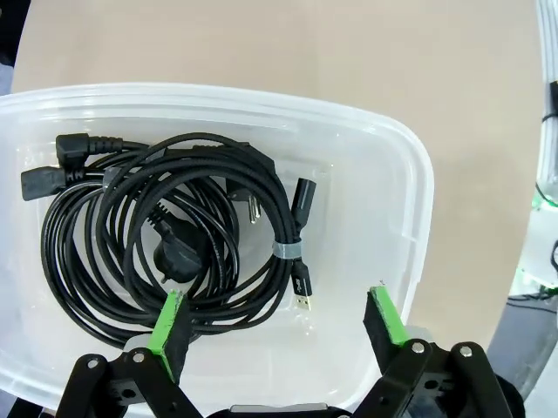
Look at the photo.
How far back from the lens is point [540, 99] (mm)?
~285 mm.
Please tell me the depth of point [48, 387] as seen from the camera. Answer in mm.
~166 mm.
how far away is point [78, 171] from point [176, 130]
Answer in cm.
~7.9 cm.
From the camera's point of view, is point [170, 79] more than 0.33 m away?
No.
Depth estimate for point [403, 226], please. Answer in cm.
~17.0 cm.
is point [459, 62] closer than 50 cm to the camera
Yes.
